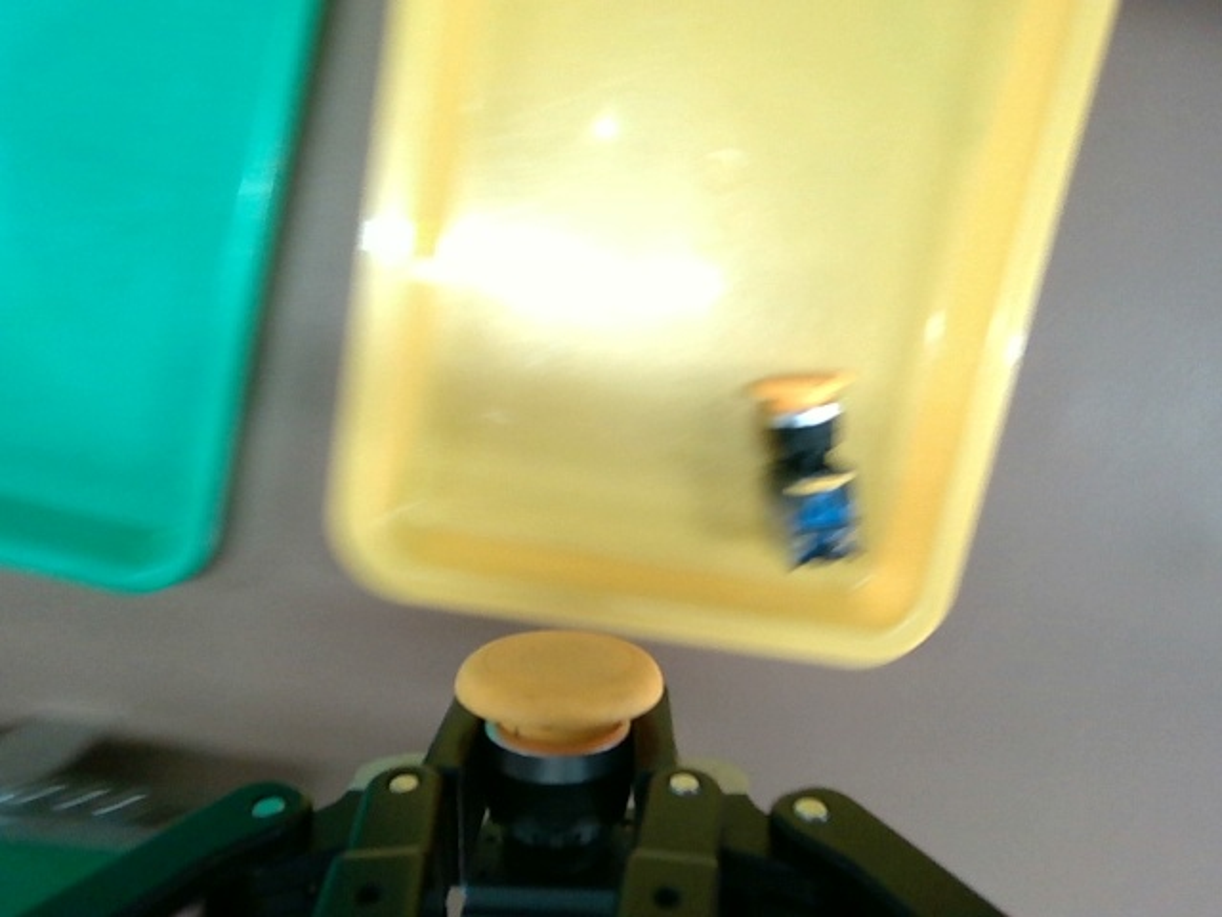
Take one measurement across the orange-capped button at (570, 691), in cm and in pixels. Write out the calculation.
True span ≈ 4.0 cm
Edges: (455, 691), (663, 691)
Span in the image = 663 − 455 = 208 px
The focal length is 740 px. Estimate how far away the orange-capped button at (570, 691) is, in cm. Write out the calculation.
Depth = focal length × true span ÷ span in the image = 740 × 4.0 ÷ 208 = 14.2 cm
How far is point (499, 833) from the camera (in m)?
0.129
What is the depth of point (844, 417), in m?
0.331
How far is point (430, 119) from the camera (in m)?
0.278
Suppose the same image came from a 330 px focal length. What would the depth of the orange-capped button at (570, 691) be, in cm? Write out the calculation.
Depth = focal length × true span ÷ span in the image = 330 × 4.0 ÷ 208 = 6.3 cm
